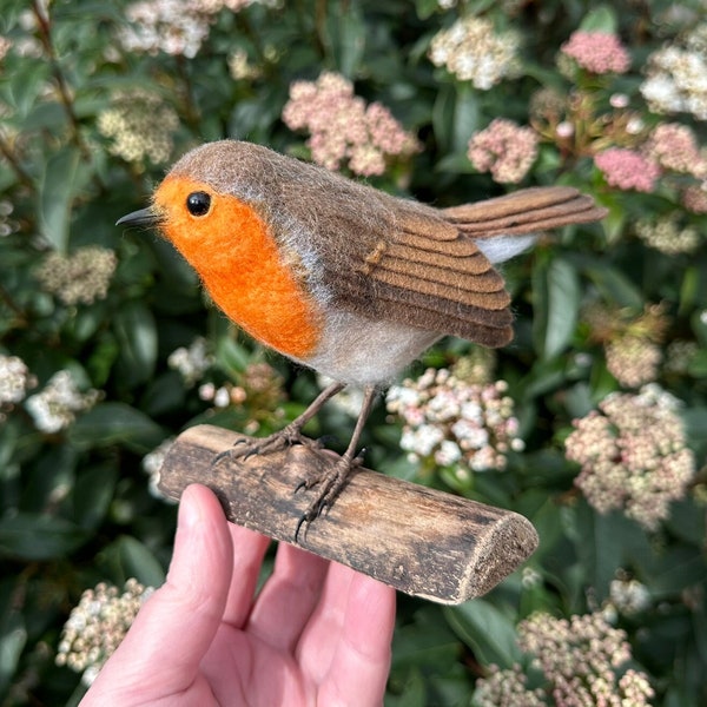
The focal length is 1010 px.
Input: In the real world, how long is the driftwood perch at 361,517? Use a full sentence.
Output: The span of the driftwood perch at 361,517 along its longest direction is 12.3 centimetres.
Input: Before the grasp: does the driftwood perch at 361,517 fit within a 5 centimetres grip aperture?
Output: Yes
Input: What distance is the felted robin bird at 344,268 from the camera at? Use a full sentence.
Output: The image puts the felted robin bird at 344,268 at a depth of 31.9 centimetres.
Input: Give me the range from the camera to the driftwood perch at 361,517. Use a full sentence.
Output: From where the picture was taken, the driftwood perch at 361,517 is about 34.1 centimetres away.
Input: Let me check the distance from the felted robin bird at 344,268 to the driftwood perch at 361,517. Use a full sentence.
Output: The actual distance between the felted robin bird at 344,268 and the driftwood perch at 361,517 is close to 8.6 centimetres.
